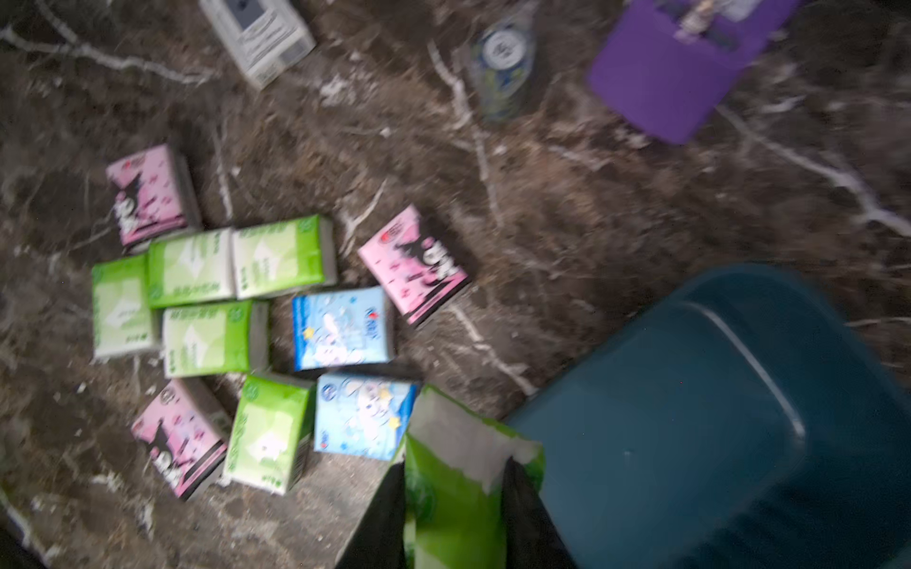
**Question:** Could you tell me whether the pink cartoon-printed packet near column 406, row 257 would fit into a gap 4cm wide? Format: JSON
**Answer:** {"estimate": false}

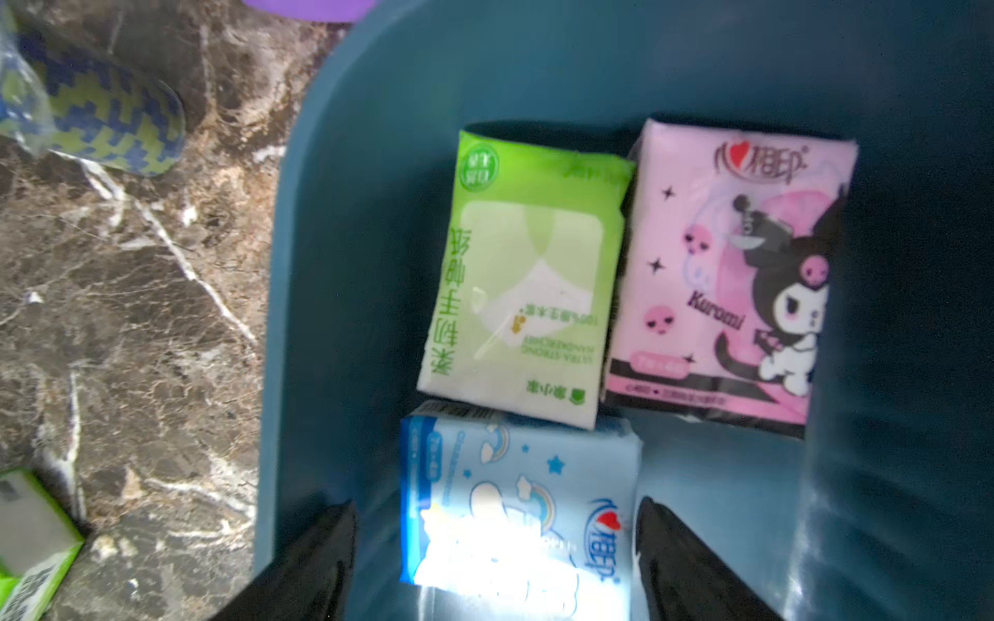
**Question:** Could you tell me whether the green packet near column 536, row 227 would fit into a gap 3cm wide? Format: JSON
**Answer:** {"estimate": false}

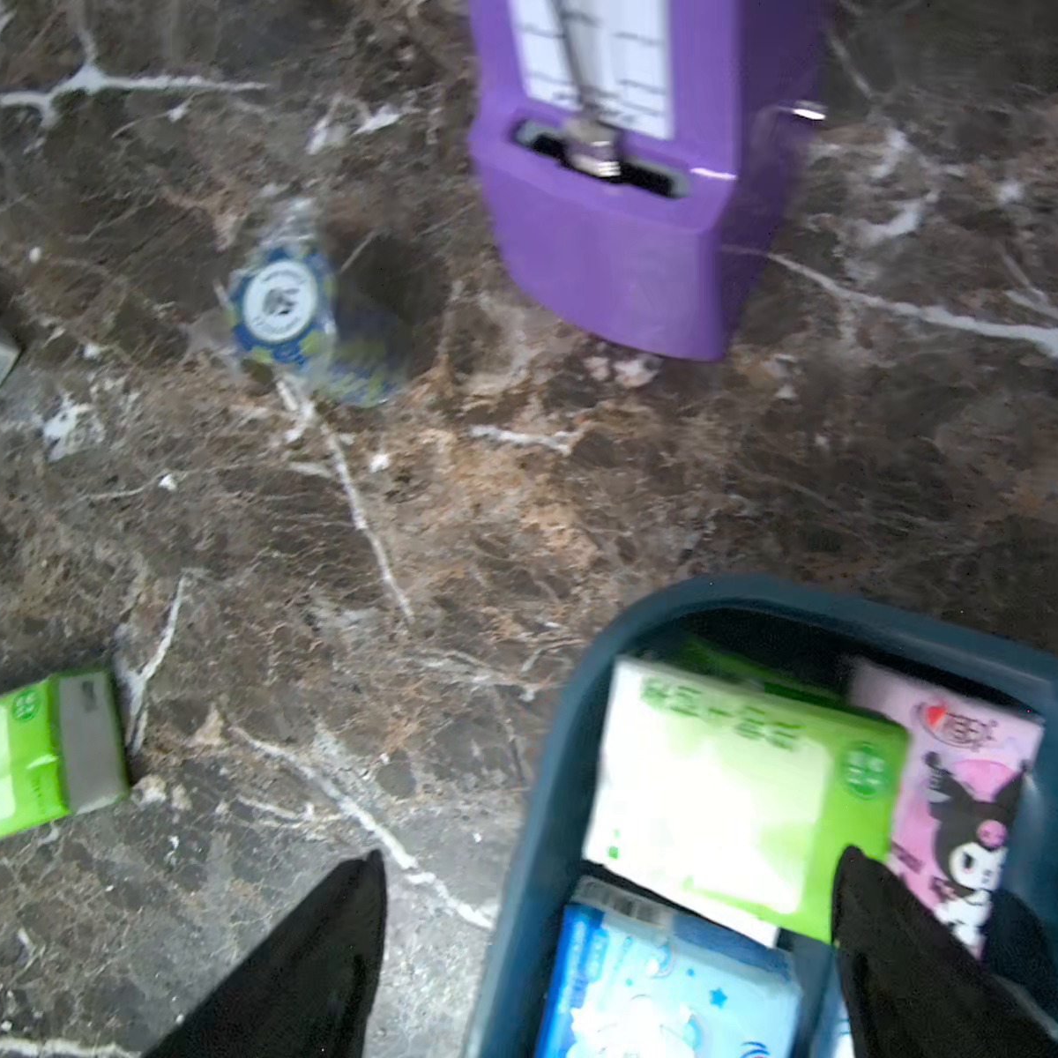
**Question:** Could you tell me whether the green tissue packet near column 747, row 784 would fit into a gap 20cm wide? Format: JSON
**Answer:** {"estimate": true}

